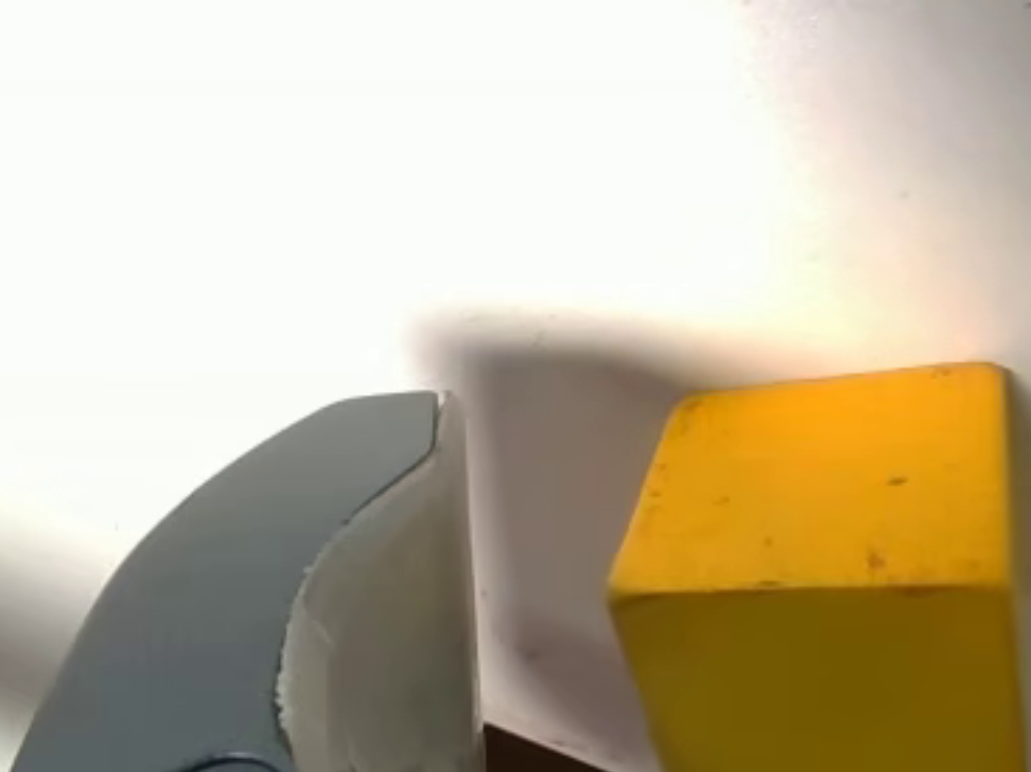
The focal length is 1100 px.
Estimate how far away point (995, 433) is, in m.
0.116
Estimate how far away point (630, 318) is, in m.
0.143
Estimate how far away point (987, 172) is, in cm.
11.7
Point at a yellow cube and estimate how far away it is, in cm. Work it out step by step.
Location: (841, 588)
Edge pixels: (614, 621), (1015, 599)
Apparent size = √((1015 - 614)² + (621 - 599)²) = 402 px
Real size ≈ 3.8 cm
Distance = focal length × real size / apparent size = 1100 × 3.8 / 402 = 10.4 cm
